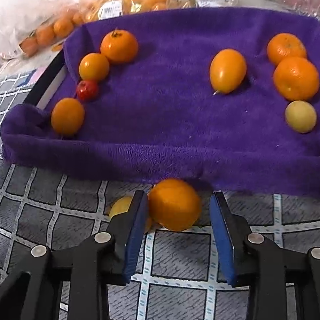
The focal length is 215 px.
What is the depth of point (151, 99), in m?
0.194
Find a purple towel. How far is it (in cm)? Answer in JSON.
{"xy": [174, 132], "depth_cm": 17.0}
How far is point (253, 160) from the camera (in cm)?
11.4
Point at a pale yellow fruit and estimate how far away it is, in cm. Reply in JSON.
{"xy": [300, 116], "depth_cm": 13.7}
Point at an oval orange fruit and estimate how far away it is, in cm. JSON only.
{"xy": [228, 70], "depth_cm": 16.7}
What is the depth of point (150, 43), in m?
0.247
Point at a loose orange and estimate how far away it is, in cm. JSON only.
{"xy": [174, 204], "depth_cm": 11.7}
